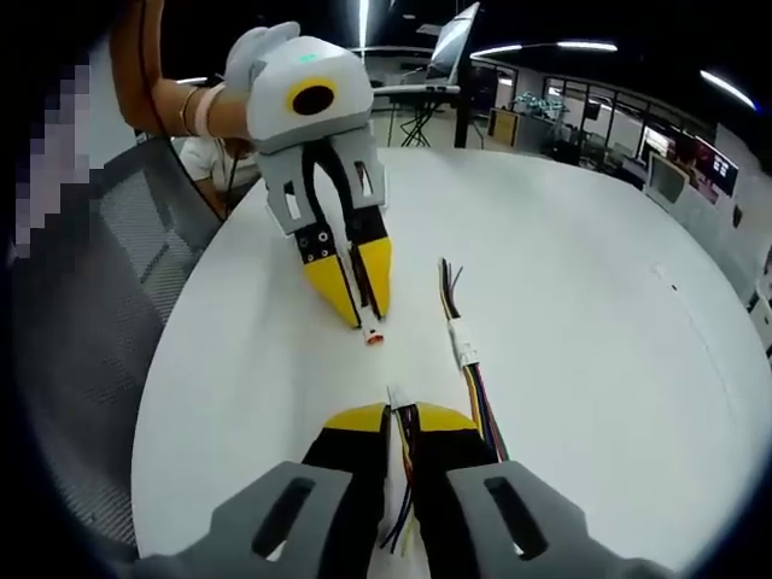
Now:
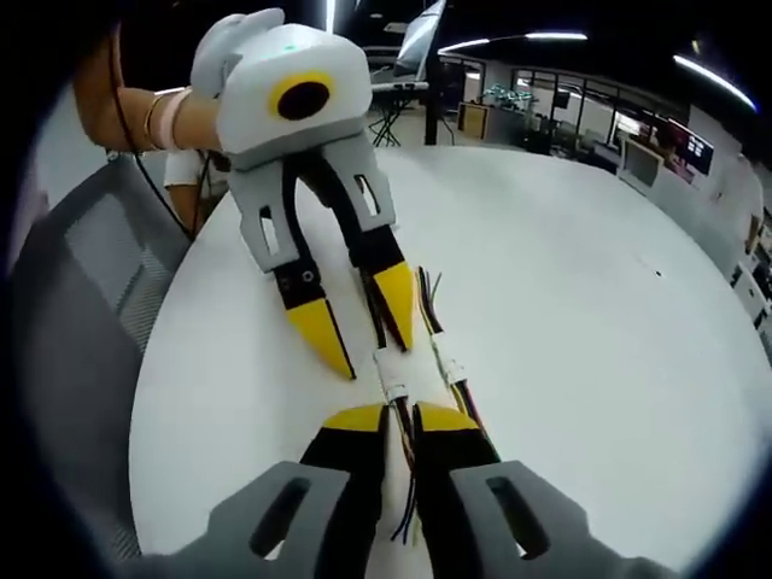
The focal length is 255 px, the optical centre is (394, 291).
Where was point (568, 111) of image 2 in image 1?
[598, 123]
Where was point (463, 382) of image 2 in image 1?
[475, 366]
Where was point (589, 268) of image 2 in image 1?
[604, 274]
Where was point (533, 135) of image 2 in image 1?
[563, 145]
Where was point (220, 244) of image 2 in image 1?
[250, 225]
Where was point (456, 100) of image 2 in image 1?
[488, 106]
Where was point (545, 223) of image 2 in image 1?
[565, 229]
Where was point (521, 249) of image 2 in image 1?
[539, 250]
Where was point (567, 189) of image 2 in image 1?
[589, 199]
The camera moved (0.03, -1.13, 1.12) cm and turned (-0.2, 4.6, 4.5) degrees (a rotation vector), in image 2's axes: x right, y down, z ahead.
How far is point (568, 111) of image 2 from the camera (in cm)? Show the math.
In image 1: (598, 123)
Lens distortion: too large to triangulate
Depth by eye ≈ 287.2 cm
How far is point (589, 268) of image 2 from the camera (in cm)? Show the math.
In image 1: (604, 274)
Lens distortion: too large to triangulate
Depth by eye ≈ 21.1 cm
